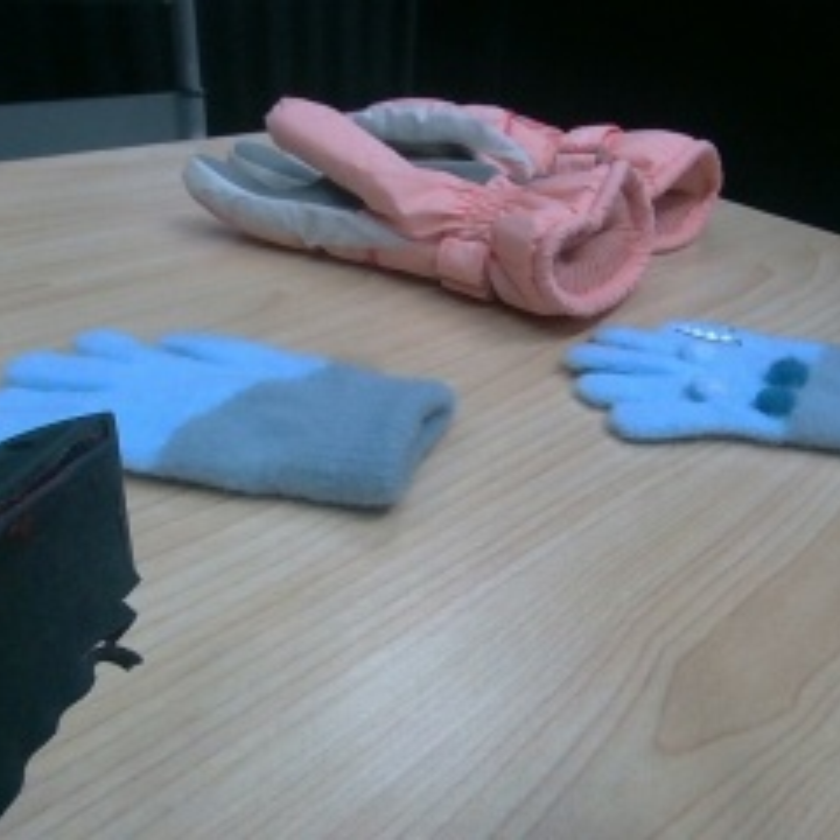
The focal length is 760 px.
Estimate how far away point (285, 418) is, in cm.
21.9
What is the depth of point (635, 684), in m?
0.161
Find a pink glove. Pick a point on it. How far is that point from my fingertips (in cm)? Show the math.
Where the fingertips would meet: at (491, 471), depth ≈ 11.4 cm
Pink glove: at (537, 246), depth ≈ 27.5 cm
Forward = object depth − fingertip depth = 27.5 − 11.4 = 16.1 cm
Right of the fingertips ≈ 3.0 cm
Down from the fingertips ≈ -7.0 cm
Straight-line distance = √(forward² + right² + down²) = √(16.1² + 3.0² + (-7.0)²) = 17.8 cm
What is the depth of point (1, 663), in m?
0.067
